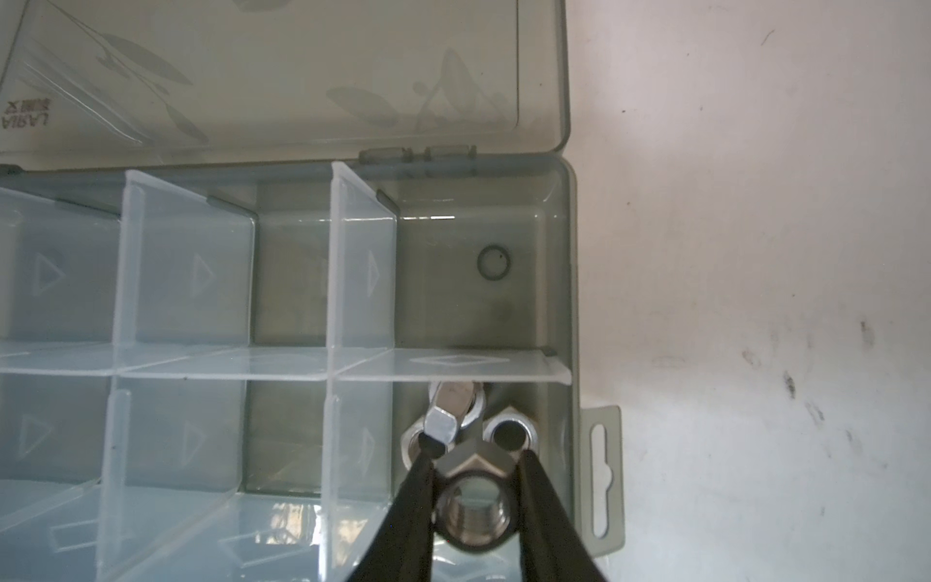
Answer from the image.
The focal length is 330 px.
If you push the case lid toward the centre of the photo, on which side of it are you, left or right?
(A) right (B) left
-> B
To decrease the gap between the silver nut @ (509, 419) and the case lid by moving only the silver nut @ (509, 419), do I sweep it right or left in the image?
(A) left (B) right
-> A
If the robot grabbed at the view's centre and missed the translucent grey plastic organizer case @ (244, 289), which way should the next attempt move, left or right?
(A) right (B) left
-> B
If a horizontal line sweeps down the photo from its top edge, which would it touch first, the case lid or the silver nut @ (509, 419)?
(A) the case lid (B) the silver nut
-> A
